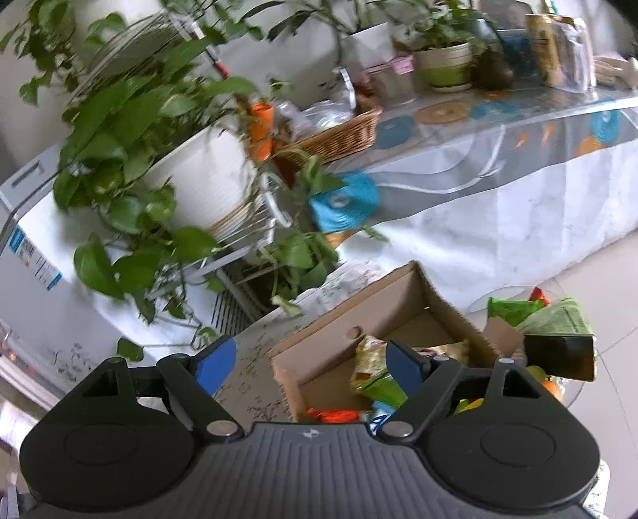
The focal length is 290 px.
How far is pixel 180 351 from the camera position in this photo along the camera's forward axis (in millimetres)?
517

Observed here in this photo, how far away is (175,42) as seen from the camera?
381 millimetres

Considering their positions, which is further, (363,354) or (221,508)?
(363,354)

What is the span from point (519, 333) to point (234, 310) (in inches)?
25.77

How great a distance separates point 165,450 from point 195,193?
0.352m

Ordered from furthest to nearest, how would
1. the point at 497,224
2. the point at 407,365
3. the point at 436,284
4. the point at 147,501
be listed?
1. the point at 436,284
2. the point at 497,224
3. the point at 407,365
4. the point at 147,501

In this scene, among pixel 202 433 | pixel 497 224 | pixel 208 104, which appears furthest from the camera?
pixel 497 224

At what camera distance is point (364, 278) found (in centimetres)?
45.7

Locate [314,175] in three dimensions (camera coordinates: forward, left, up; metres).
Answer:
(0.393, -0.007, 0.133)

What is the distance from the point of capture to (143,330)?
0.448m

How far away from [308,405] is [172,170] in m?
0.323

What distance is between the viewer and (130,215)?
29.8cm

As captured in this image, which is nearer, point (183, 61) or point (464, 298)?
point (183, 61)

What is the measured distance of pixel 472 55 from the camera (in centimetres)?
42.5

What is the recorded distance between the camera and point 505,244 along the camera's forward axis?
1.574 feet

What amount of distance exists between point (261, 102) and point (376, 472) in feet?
1.576

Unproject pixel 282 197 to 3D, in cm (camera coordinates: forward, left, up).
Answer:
(42.5, 4.0, 11.1)

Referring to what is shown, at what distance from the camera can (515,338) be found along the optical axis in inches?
15.60

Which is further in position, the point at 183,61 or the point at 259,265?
the point at 259,265

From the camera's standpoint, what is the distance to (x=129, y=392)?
0.208ft

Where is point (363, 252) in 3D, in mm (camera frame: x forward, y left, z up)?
(491, -90, 33)

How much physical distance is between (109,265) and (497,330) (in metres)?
0.564

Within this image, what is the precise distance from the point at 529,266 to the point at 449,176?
31.4 centimetres
